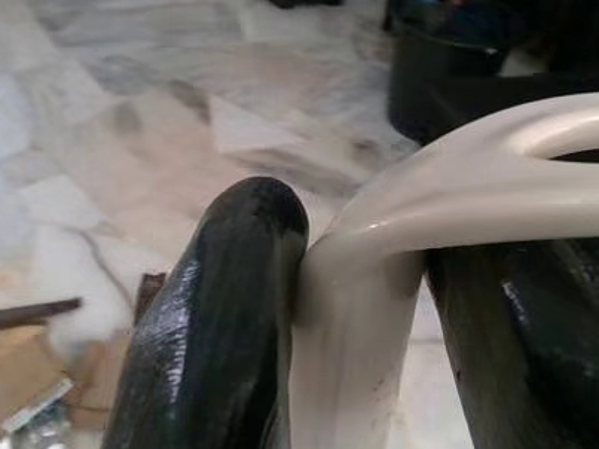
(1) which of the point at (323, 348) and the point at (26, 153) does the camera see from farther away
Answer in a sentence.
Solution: The farther one is the point at (26, 153).
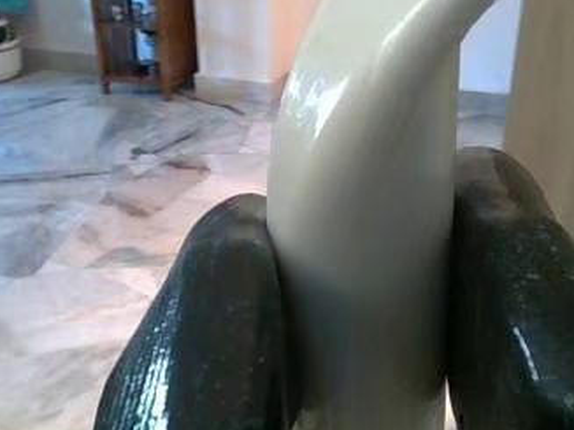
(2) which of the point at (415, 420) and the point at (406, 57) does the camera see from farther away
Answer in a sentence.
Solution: The farther one is the point at (415, 420).
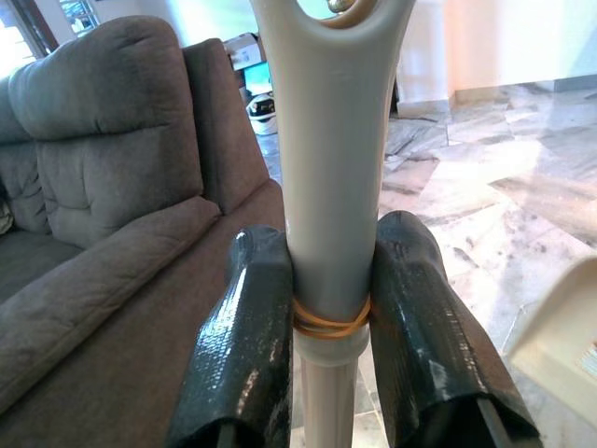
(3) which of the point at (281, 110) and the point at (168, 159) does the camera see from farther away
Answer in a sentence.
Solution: The farther one is the point at (168, 159).
